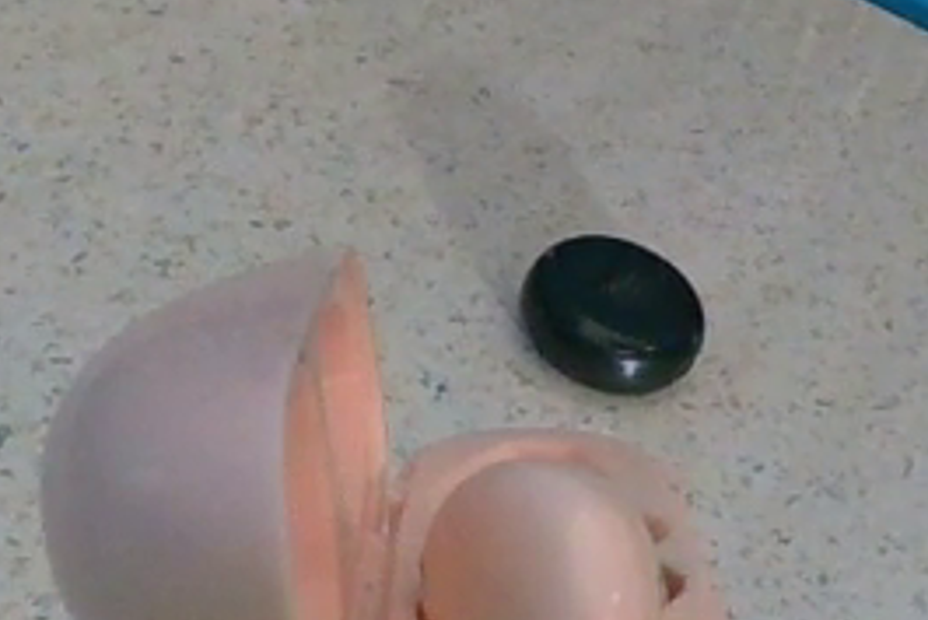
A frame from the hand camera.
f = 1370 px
Does the small black round disc at (611, 310) measure over 6.9cm across?
[a] No
[b] Yes
a
So in this shot, is the small black round disc at (611, 310) right or left of the lid at (222, 439)?
[a] left
[b] right
b
The lid at (222, 439) stays put; to reach it, must the small black round disc at (611, 310) move farther from the camera or closer to it?
[a] farther
[b] closer
b
To bring the pale pink charging case at (236, 537) to the small black round disc at (611, 310), should the robot move it toward the left or the right side of the image?
[a] left
[b] right
b
